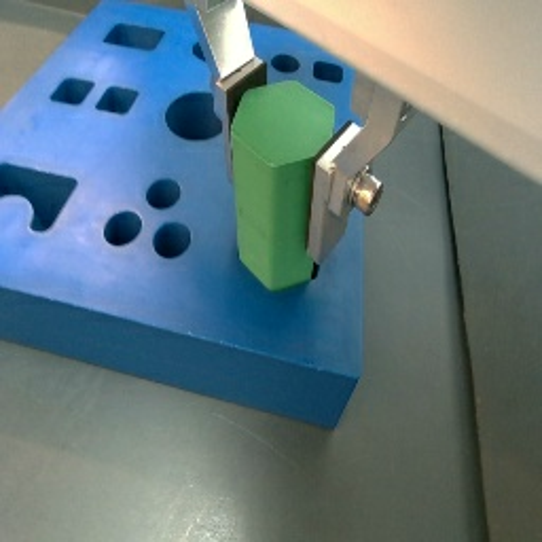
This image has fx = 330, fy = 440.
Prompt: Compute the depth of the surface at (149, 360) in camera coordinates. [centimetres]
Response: 16.6 cm or so.

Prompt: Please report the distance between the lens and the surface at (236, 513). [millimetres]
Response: About 156 mm.

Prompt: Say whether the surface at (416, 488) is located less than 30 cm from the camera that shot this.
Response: Yes.

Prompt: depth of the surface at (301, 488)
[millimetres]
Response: About 163 mm.

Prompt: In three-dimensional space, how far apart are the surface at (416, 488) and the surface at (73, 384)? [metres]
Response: 0.186 m or so.

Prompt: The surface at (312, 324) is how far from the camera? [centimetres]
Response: I'd say 15.0 cm.

